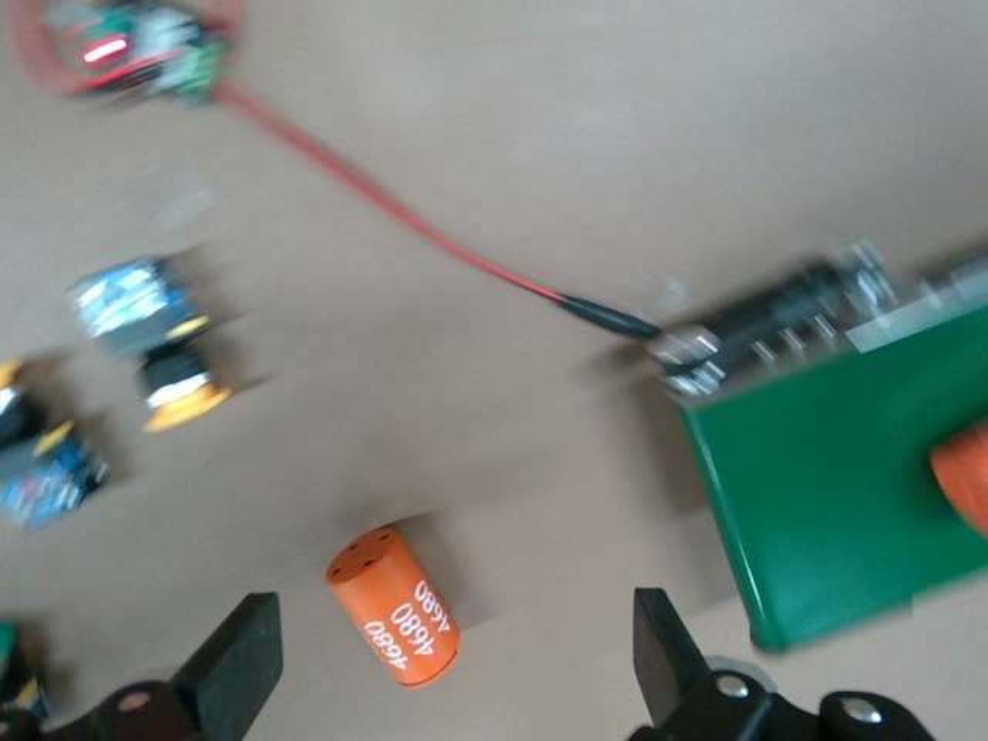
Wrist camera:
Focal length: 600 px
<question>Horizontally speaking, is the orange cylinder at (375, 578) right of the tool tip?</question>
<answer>nope</answer>
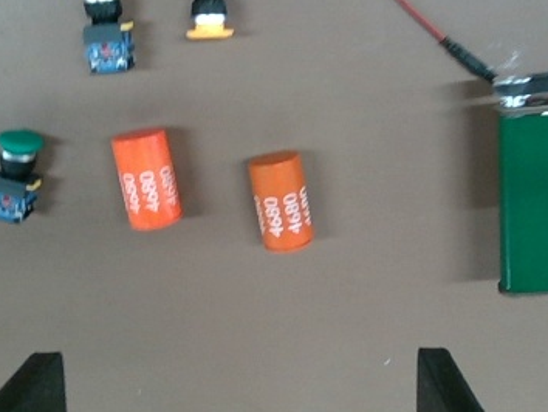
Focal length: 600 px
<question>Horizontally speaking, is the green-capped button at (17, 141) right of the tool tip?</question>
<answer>nope</answer>
